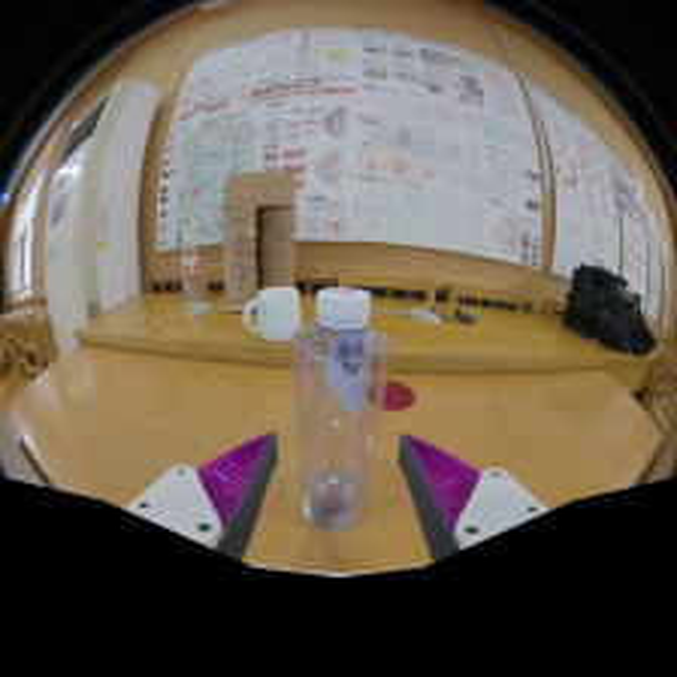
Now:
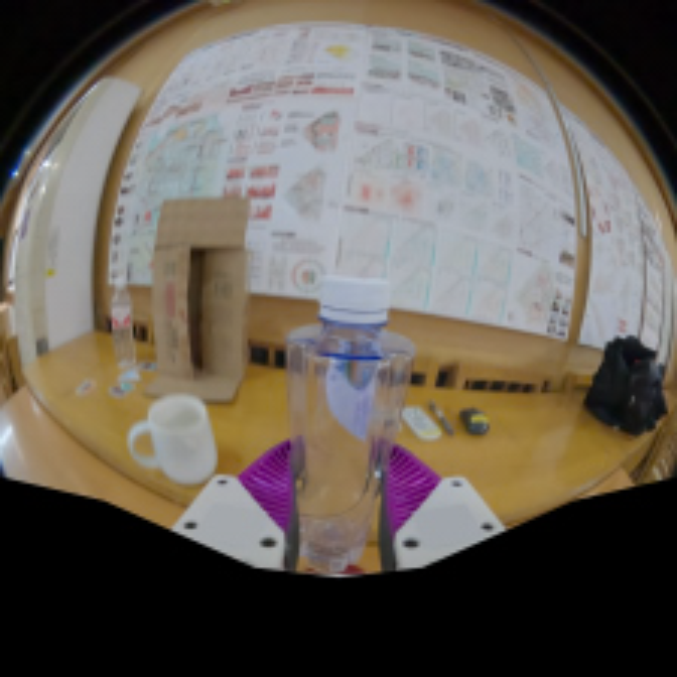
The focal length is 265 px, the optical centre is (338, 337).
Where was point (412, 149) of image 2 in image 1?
[402, 133]
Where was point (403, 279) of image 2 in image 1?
[403, 224]
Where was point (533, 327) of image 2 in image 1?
[507, 258]
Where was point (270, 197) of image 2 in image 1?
[302, 172]
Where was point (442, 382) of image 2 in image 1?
[440, 299]
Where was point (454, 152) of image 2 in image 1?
[433, 132]
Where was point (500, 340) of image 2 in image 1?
[481, 267]
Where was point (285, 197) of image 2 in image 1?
[313, 172]
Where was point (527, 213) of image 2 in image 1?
[494, 172]
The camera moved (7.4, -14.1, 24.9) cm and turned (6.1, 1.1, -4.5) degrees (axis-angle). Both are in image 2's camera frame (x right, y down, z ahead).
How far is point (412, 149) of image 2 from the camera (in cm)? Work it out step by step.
In image 1: (402, 133)
Lens distortion: too large to triangulate
Depth by eye ≈ 55.6 cm
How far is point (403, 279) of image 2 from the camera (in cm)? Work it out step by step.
In image 1: (403, 224)
Lens distortion: too large to triangulate
Depth by eye ≈ 65.2 cm
